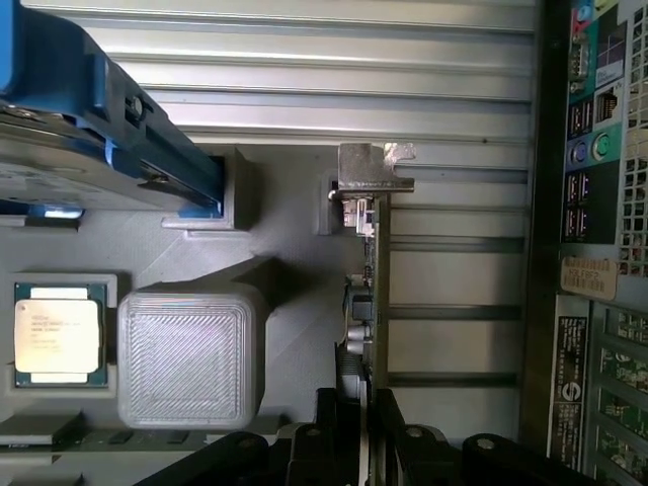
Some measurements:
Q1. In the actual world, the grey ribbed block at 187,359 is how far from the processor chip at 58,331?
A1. Close to 16.4 cm.

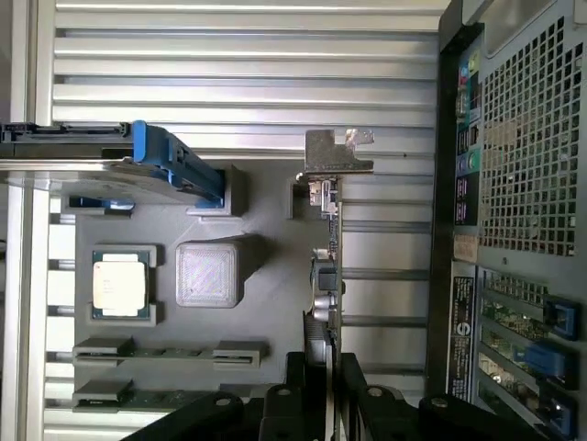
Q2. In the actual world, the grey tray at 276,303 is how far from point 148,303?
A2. Close to 10.3 cm.

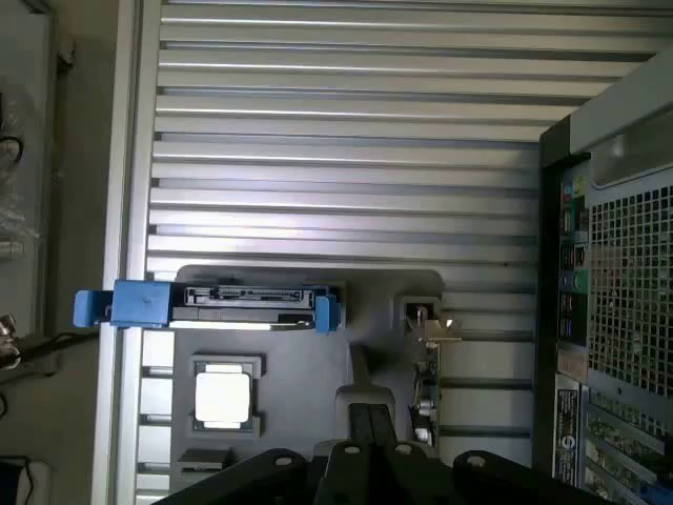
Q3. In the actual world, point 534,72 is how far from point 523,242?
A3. Close to 14.6 cm.

